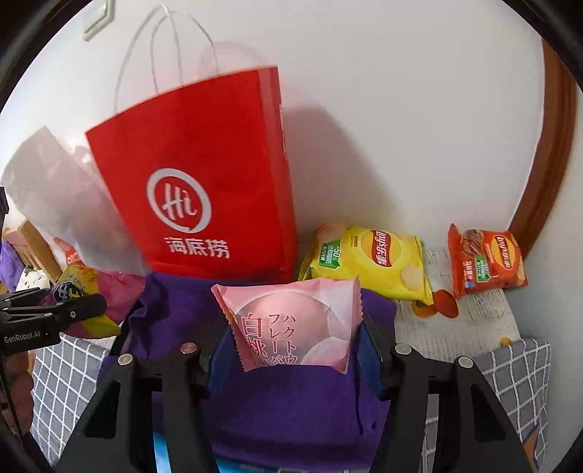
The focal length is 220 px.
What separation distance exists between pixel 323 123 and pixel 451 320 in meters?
0.33

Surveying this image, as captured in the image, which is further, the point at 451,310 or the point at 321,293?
the point at 451,310

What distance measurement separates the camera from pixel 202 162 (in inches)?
6.94

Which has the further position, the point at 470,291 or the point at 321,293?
the point at 470,291

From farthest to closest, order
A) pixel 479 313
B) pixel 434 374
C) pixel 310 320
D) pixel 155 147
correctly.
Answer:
pixel 479 313 > pixel 155 147 > pixel 310 320 > pixel 434 374

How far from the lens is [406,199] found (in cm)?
31.9

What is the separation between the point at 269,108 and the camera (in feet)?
0.52

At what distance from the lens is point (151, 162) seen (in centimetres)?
17.9

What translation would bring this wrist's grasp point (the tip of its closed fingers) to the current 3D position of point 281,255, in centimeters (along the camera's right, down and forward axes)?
(-1.7, -2.7, 11.9)

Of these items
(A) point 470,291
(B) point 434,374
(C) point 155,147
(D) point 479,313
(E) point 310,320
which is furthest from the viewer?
(A) point 470,291

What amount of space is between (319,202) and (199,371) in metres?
0.30

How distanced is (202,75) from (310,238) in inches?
12.22

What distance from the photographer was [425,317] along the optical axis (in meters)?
0.26

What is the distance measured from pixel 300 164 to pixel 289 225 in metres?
0.10

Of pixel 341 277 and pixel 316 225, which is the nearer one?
pixel 341 277

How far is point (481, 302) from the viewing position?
0.27 meters

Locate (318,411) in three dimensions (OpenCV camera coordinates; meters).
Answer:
(0.023, 0.169, 0.186)

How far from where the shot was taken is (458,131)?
0.766ft

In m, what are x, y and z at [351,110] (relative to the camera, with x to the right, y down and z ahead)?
(0.072, -0.179, 0.246)

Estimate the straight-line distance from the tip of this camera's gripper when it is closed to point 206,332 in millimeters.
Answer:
59

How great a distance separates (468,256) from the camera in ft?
0.92

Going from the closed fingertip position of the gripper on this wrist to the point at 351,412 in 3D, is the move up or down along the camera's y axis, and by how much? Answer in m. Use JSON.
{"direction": "down", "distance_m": 0.130}

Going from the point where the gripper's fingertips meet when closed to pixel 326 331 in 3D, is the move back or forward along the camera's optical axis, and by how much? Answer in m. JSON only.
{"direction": "back", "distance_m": 0.040}

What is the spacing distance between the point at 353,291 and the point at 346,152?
0.819 ft

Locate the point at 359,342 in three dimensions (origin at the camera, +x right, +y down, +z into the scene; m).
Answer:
(0.029, 0.043, 0.093)

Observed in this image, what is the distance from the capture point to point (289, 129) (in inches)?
10.72
